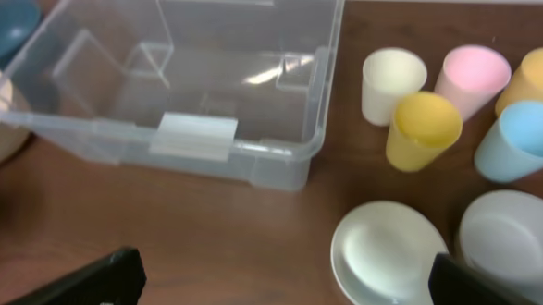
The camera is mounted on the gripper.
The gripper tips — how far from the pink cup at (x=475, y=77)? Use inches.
Around 17.0in
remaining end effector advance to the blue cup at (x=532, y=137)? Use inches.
Around 10.5in
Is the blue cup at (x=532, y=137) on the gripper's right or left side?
Right
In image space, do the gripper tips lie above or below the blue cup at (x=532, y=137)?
Below
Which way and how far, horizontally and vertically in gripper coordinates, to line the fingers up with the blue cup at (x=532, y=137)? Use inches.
11.7in to the right, 1.8in down
